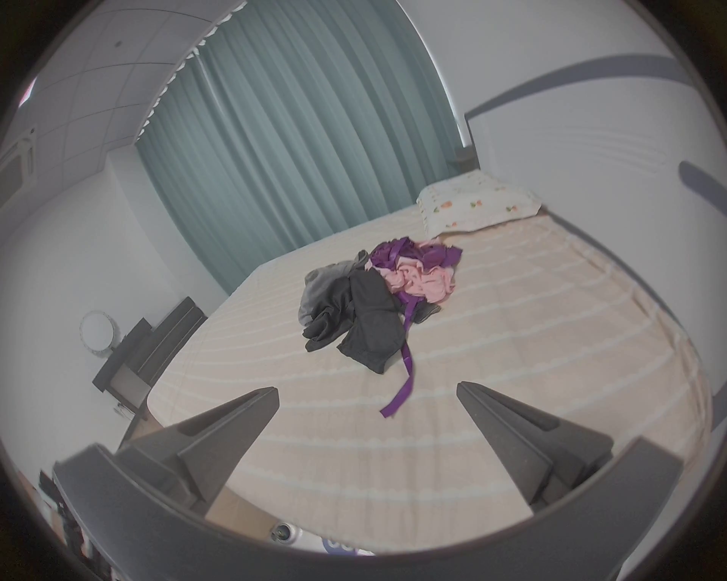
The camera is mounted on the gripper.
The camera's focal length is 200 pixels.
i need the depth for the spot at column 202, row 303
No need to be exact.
approx. 230 centimeters

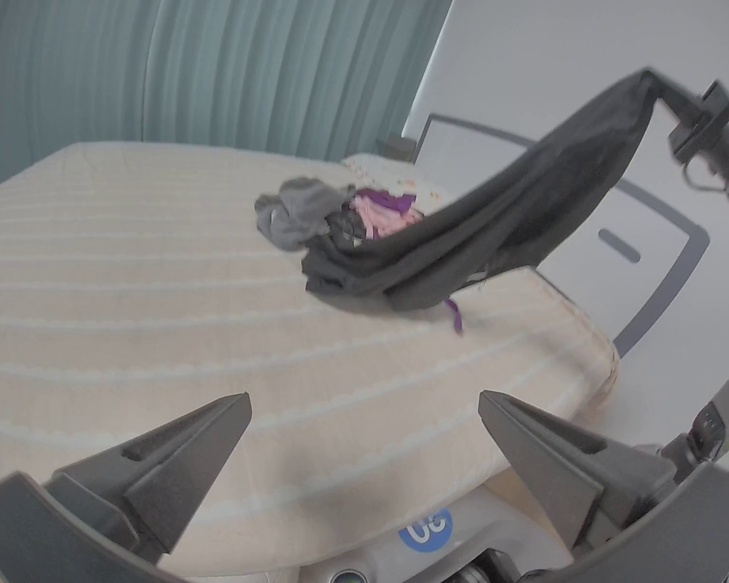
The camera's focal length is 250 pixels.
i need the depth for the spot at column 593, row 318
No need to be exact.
approx. 62 centimeters

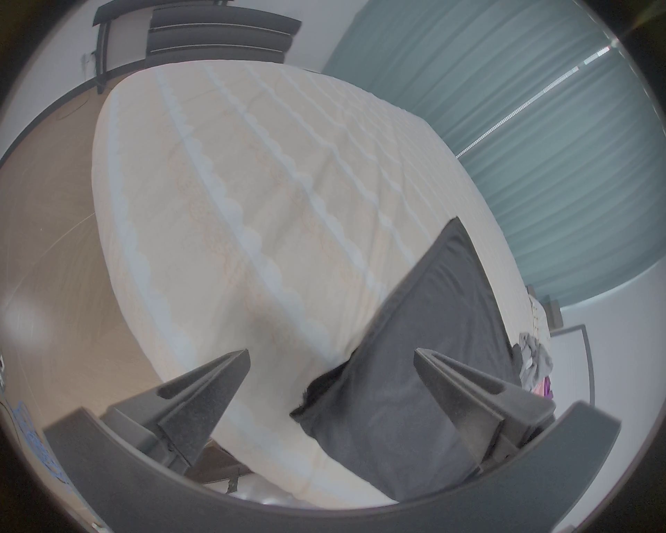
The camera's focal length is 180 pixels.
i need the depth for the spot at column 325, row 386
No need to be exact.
approx. 11 centimeters

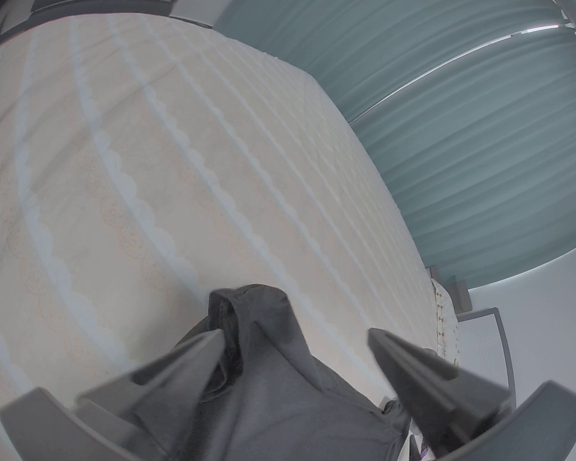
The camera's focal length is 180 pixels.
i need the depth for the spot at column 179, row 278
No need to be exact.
approx. 13 centimeters

